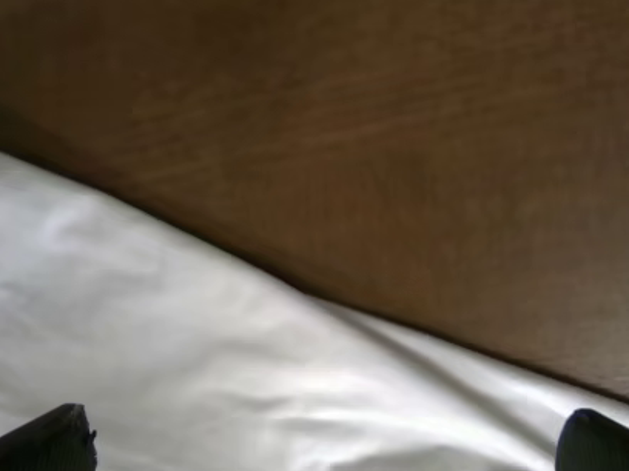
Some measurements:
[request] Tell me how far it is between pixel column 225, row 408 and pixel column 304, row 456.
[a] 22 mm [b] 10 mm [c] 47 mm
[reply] c
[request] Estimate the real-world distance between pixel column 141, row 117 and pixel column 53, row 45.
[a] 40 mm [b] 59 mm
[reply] b
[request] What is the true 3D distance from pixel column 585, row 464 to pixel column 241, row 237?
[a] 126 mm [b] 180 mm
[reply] b
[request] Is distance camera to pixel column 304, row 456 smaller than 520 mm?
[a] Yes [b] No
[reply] a
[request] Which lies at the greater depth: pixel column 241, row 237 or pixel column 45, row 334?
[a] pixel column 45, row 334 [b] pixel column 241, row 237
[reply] a
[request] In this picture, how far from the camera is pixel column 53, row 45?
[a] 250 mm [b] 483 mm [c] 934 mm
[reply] a
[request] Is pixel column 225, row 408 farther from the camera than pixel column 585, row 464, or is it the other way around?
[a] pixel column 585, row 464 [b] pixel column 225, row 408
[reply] b
